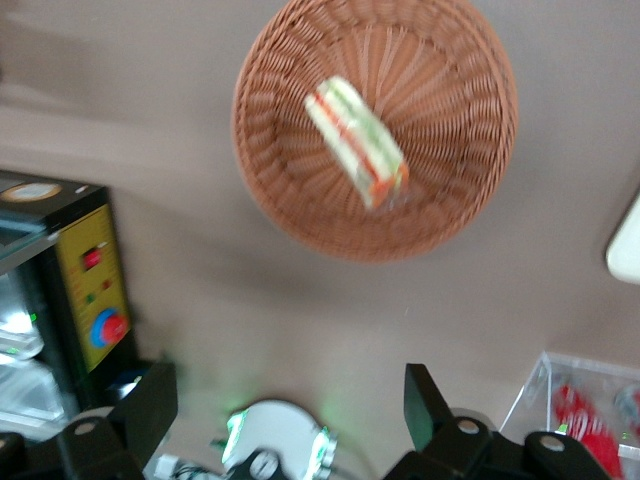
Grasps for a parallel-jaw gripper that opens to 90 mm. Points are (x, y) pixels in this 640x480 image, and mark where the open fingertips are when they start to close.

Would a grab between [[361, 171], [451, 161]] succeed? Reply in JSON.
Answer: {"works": false, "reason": "slips"}

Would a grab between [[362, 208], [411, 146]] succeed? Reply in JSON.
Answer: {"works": true}

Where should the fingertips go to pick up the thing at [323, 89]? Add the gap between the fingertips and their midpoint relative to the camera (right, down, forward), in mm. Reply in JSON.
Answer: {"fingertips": [[335, 177], [414, 140]], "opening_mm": 81, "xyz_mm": [48, -81, 366]}

